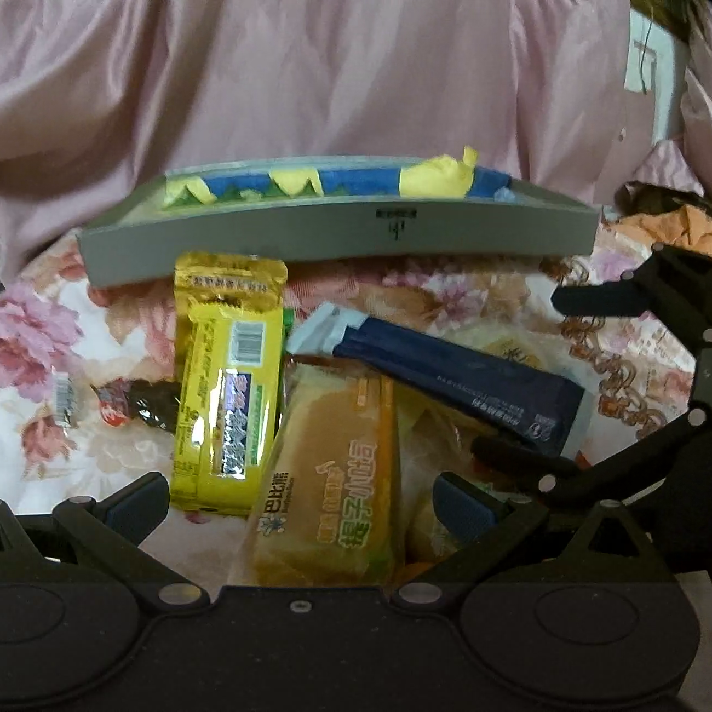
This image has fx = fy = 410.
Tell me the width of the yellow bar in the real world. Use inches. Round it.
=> 2 in
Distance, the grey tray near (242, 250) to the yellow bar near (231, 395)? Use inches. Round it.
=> 3 in
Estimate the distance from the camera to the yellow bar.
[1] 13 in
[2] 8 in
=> [2] 8 in
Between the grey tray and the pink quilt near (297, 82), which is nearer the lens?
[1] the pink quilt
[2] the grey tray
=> [2] the grey tray
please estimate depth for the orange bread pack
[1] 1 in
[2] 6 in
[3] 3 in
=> [2] 6 in
